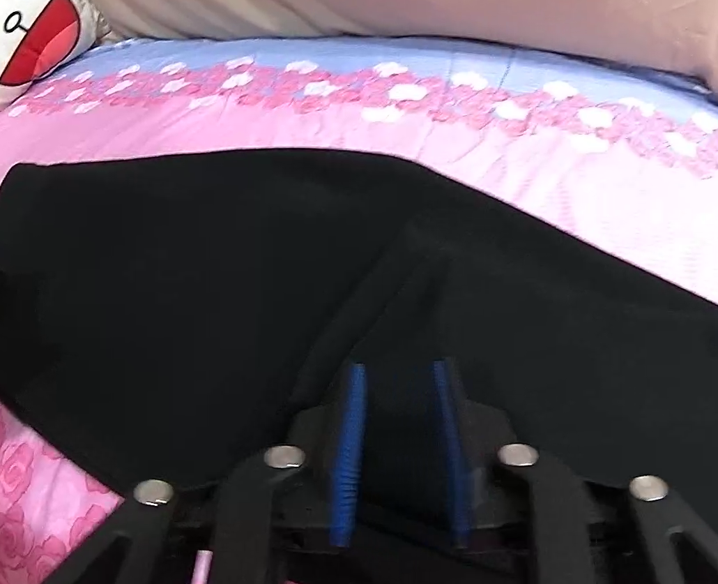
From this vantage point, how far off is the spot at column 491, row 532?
6.6cm

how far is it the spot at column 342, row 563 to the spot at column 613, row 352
15.6cm

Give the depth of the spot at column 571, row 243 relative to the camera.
22.7cm

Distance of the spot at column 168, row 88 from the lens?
43.8cm

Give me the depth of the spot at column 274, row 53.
48.5cm

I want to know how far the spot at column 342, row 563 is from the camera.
13.4cm

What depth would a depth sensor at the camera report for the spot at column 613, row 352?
18.6cm

